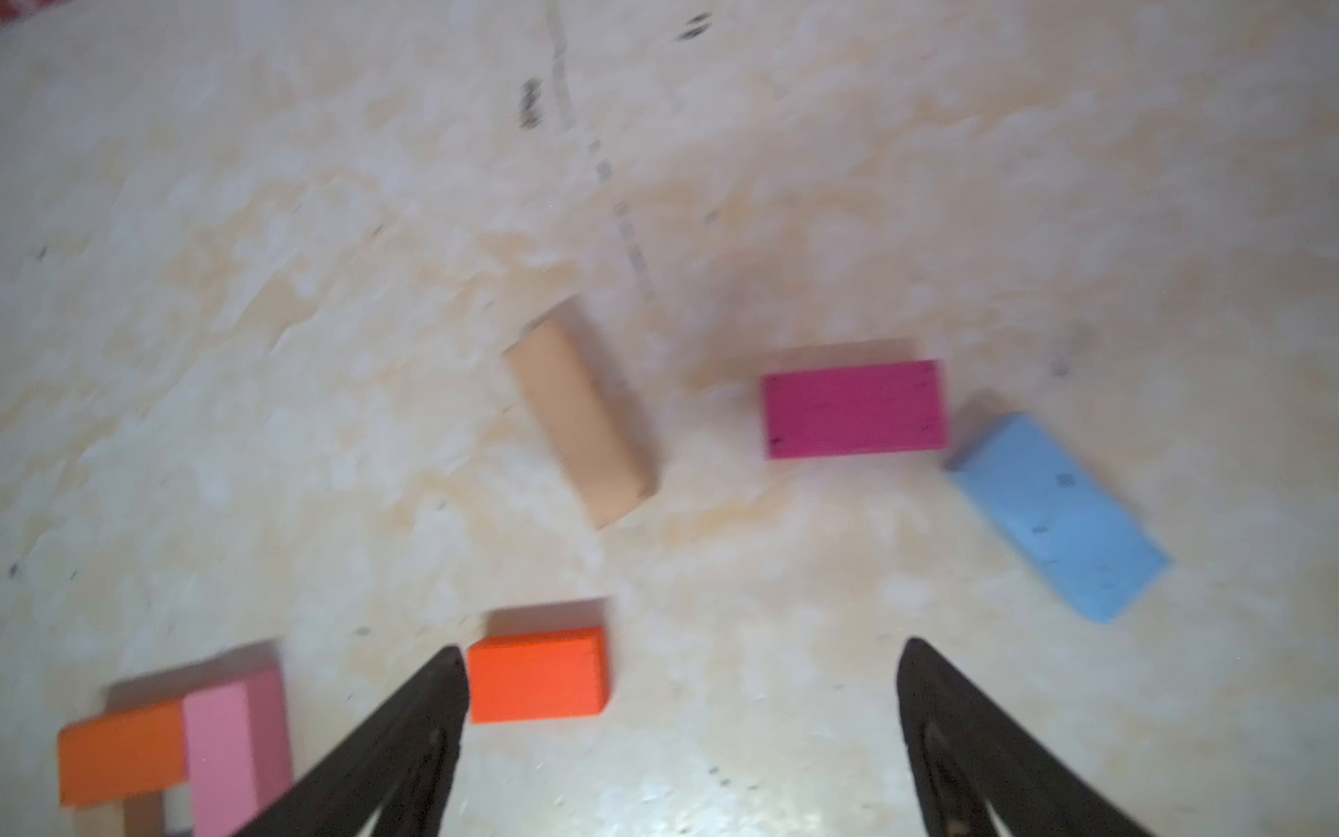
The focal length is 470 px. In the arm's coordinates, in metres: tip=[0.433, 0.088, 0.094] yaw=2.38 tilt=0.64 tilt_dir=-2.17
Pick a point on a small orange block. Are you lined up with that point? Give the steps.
Small orange block: at (535, 674)
Spot straight below the gripper: (702, 595)
Error right in the image ≈ -0.059 m
Error up in the image ≈ -0.025 m
Image right, in the arm's axes = (cos(yaw), sin(yaw)) = (cos(2.38), sin(2.38)) = (-0.724, 0.690)
Image up, in the arm's axes = (-sin(yaw), cos(yaw)) = (-0.690, -0.724)
Move = error right · image right + error up · image up = -0.059 · (-0.724, 0.690) + (-0.025) · (-0.690, -0.724) = (0.060, -0.023) m
Goal = tip + move = (0.433, 0.088) + (0.060, -0.023) = (0.493, 0.065) m
Distance to move = √(0.060² + (-0.023)²) = 0.064 m
Lined up (within 0.02 m)? 0.064 ≥ 0.02, so no
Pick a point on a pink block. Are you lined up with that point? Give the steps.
Pink block: at (217, 754)
Spot straight below the gripper: (702, 595)
Error right in the image ≈ -0.185 m
Error up in the image ≈ -0.058 m
Image right, in the arm's axes = (cos(yaw), sin(yaw)) = (cos(2.38), sin(2.38)) = (-0.724, 0.690)
Image up, in the arm's axes = (-sin(yaw), cos(yaw)) = (-0.690, -0.724)
Move = error right · image right + error up · image up = -0.185 · (-0.724, 0.690) + (-0.058) · (-0.690, -0.724) = (0.174, -0.086) m
Goal = tip + move = (0.433, 0.088) + (0.174, -0.086) = (0.607, 0.002) m
Distance to move = √(0.174² + (-0.086)²) = 0.194 m
Lined up (within 0.02 m)? 0.194 ≥ 0.02, so no
